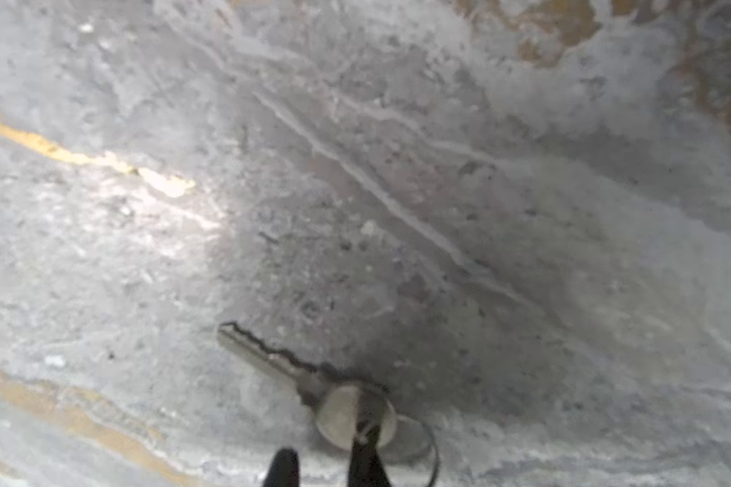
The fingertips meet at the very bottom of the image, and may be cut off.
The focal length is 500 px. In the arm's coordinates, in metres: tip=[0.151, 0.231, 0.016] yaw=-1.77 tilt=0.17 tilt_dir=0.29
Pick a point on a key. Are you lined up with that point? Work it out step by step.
Key: at (290, 369)
Going straight down, the gripper lands at: (323, 437)
Offset right in the image ≈ -0.007 m
Offset up in the image ≈ 0.015 m
Image right, in the arm's axes = (cos(yaw), sin(yaw)) = (cos(-1.77), sin(-1.77)) = (-0.198, -0.980)
Image up, in the arm's axes = (-sin(yaw), cos(yaw)) = (0.980, -0.198)
Move = offset right * image right + offset up * image up = -0.007 * (-0.198, -0.980) + 0.015 * (0.980, -0.198) = (0.016, 0.004) m
Goal = tip + move = (0.151, 0.231) + (0.016, 0.004) = (0.167, 0.235) m
Distance to move = sqrt(0.016^2 + 0.004^2) = 0.016 m
Lined up (within 0.02 m)? 0.016 < 0.02, so yes
